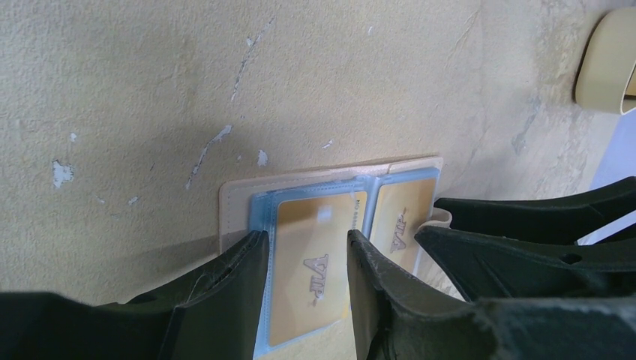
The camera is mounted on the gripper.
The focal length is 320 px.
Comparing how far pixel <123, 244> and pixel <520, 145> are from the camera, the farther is pixel <520, 145>.
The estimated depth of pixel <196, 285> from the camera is 8 centimetres.
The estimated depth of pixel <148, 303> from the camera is 7 centimetres.
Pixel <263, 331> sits 17 centimetres from the camera.
